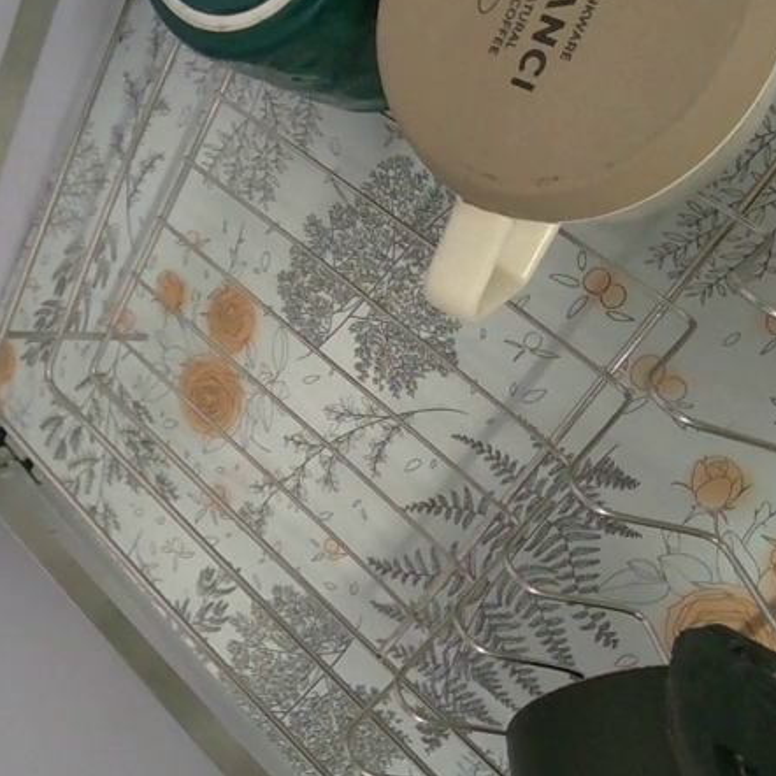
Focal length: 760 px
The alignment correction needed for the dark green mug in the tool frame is 1 cm left and 8 cm up.
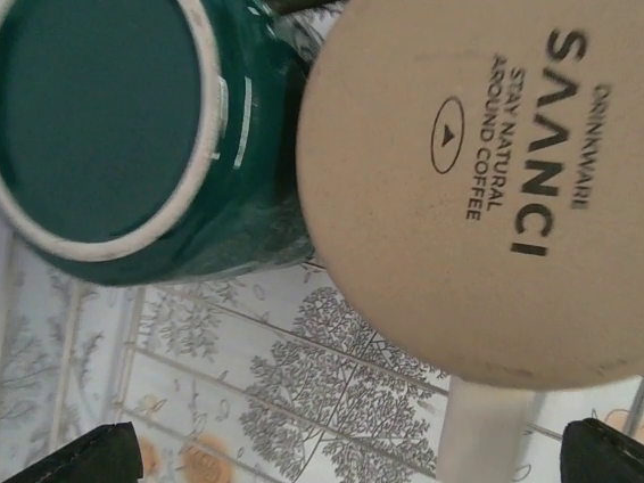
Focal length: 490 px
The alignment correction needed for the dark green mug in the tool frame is 4 cm left and 6 cm up.
